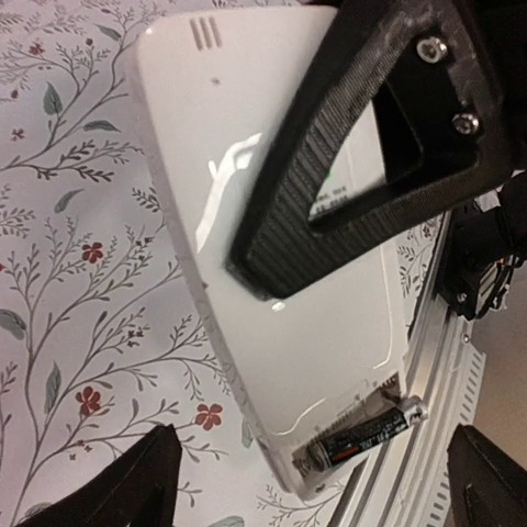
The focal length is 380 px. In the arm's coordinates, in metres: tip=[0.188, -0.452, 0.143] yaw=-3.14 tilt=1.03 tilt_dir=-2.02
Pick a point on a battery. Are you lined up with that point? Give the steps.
Battery: pixel (346, 444)
Going straight down, the gripper lands at: (305, 451)
Error right in the picture ≈ 0.017 m
Error up in the picture ≈ 0.002 m
Picture right, in the arm's axes = (cos(yaw), sin(yaw)) = (cos(-3.14), sin(-3.14)) = (-1.000, -0.002)
Picture up, in the arm's axes = (-sin(yaw), cos(yaw)) = (0.002, -1.000)
Move = error right * picture right + error up * picture up = 0.017 * (-1.000, -0.002) + 0.002 * (0.002, -1.000) = (-0.017, -0.002) m
Goal = tip + move = (0.188, -0.452) + (-0.017, -0.002) = (0.171, -0.454) m
Length of the move = sqrt((-0.017)^2 + (-0.002)^2) = 0.017 m
Lined up (within 0.02 m)? 0.017 < 0.02, so yes
